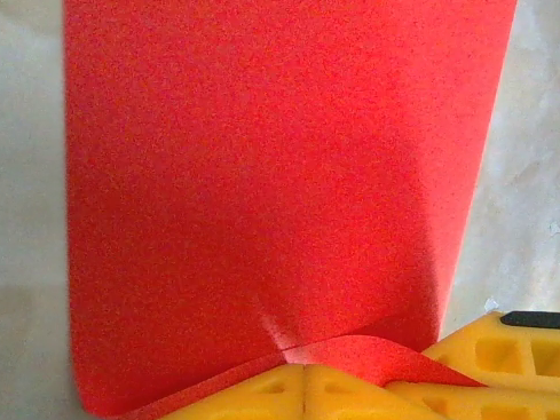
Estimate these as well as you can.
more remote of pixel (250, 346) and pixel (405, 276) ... pixel (405, 276)
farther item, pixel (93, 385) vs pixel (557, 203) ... pixel (557, 203)
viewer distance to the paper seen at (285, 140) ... 3.0 in
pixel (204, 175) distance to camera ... 2.7 in
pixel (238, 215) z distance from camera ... 2.9 in
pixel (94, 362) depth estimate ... 2.5 in
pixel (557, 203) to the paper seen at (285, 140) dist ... 5.7 in
